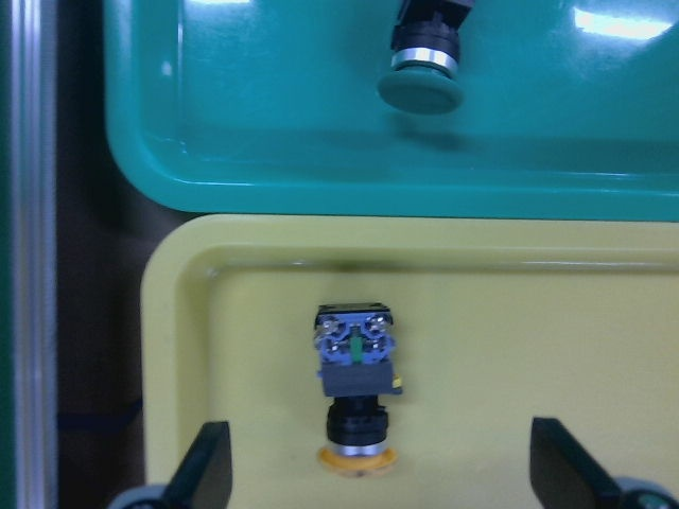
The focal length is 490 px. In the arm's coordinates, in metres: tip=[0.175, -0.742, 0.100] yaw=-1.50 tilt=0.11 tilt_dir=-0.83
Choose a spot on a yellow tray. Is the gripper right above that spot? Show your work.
Yellow tray: at (526, 318)
Spot straight below the gripper: (358, 383)
Error right in the image ≈ 0.091 m
Error up in the image ≈ 0.022 m
Image right, in the arm's axes = (cos(yaw), sin(yaw)) = (cos(-1.50), sin(-1.50)) = (0.071, -0.997)
Image up, in the arm's axes = (-sin(yaw), cos(yaw)) = (0.997, 0.071)
Move = error right * image right + error up * image up = 0.091 * (0.071, -0.997) + 0.022 * (0.997, 0.071) = (0.028, -0.089) m
New position = tip + move = (0.175, -0.742) + (0.028, -0.089) = (0.203, -0.831) m
Length of the move = sqrt(0.028^2 + (-0.089)^2) = 0.093 m
Lined up (within 0.02 m)? 0.093 >= 0.02, so no
